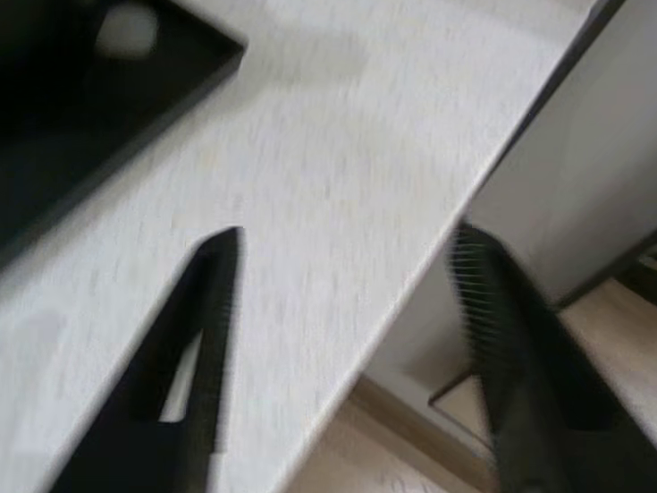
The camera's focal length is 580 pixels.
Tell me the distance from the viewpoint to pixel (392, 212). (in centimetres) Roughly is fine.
Approximately 30 cm.
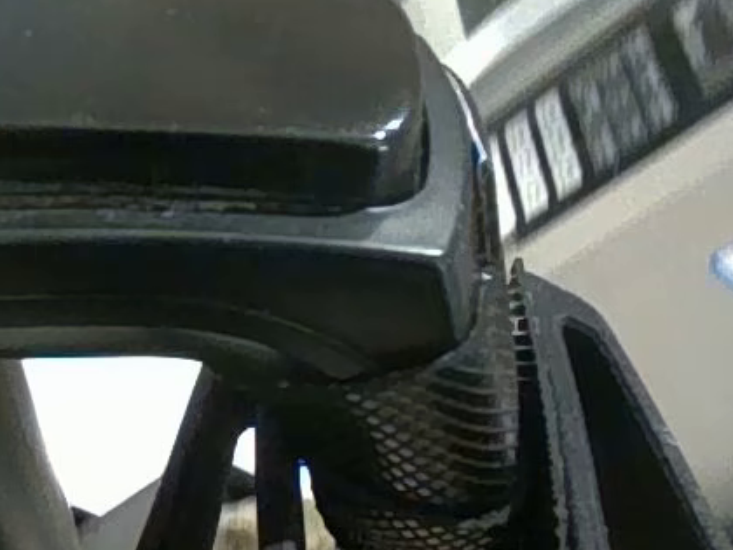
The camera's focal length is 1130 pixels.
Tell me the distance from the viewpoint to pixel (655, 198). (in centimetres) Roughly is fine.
Approximately 55 cm.
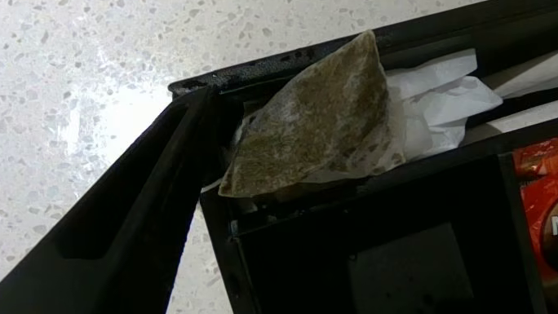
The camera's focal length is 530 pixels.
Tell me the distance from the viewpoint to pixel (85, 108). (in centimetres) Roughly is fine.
Approximately 22 cm.
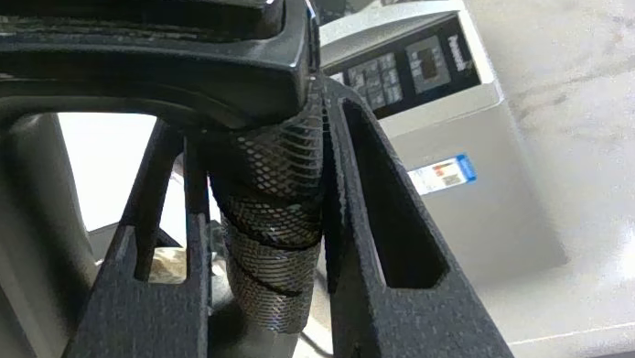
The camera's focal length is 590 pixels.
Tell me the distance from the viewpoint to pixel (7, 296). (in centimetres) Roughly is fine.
Approximately 11 cm.
